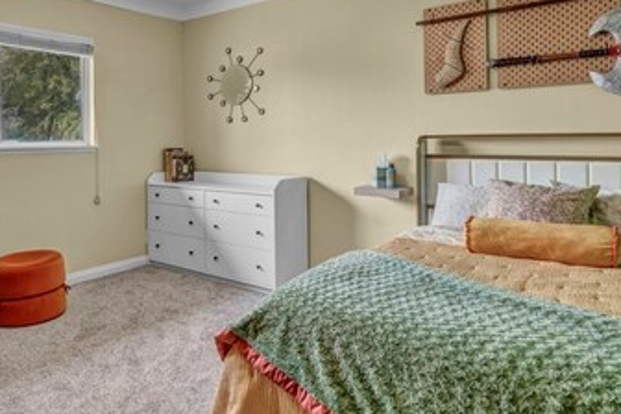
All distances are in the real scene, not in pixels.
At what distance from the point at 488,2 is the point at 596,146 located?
1053mm

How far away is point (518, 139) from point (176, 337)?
2416 millimetres

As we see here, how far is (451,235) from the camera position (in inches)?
114

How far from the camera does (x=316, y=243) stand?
4068mm

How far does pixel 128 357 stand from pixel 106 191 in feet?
5.99

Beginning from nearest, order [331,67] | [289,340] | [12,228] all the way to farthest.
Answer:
[289,340] < [12,228] < [331,67]

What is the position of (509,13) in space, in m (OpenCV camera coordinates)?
(1.19, -1.23, 3.18)

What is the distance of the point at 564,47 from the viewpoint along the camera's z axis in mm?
3072

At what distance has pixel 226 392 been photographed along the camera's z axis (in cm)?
186

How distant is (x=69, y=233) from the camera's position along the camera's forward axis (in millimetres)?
3653

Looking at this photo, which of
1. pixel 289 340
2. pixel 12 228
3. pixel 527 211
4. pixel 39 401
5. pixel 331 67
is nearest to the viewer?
pixel 289 340

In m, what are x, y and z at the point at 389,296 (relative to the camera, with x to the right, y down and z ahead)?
(0.24, 0.29, 1.78)

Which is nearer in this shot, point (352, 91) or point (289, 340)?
point (289, 340)

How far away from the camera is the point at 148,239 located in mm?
4367

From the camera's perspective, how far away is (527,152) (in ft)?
10.7

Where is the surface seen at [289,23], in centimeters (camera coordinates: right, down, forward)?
(-19, -156, 392)

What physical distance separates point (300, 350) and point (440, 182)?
7.00ft

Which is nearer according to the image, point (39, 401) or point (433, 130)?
point (39, 401)

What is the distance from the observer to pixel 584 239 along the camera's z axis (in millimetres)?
2462

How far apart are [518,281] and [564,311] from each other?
1.40ft

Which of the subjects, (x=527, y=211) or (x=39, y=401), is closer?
(x=39, y=401)

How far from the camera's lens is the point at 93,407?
212 cm

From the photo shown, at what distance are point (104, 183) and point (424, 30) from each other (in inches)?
111
